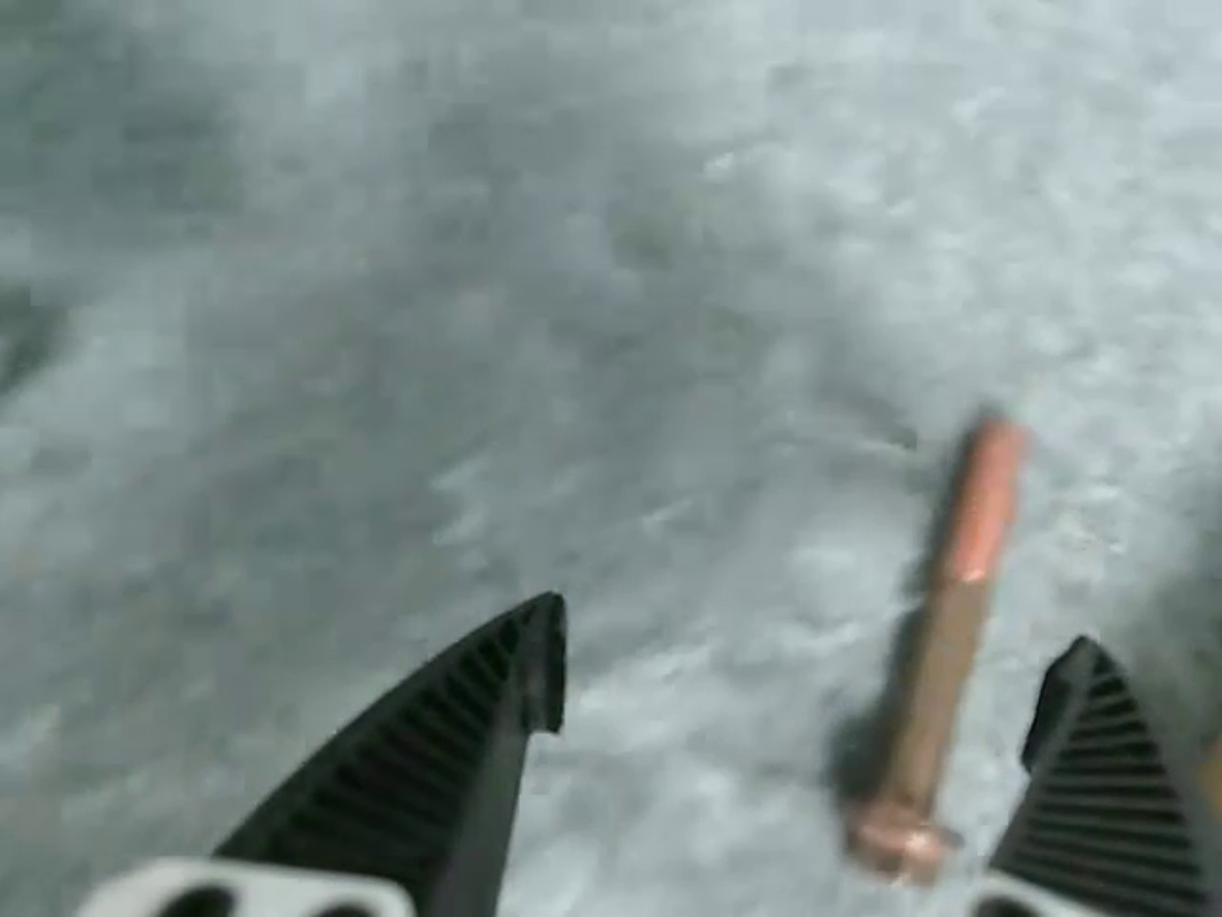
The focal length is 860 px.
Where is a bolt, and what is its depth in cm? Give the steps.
Location: (940, 660)
Edges: (886, 876), (1023, 446)
Span in pixels = √((1023 − 886)² + (876 − 446)²) = 451 px
Physical span ≈ 7.7 cm
Depth = focal length × physical span / span in pixels = 860 × 7.7 / 451 = 14.7 cm
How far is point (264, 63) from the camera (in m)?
0.148
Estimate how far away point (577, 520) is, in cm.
14.7
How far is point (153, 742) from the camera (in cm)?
13.8
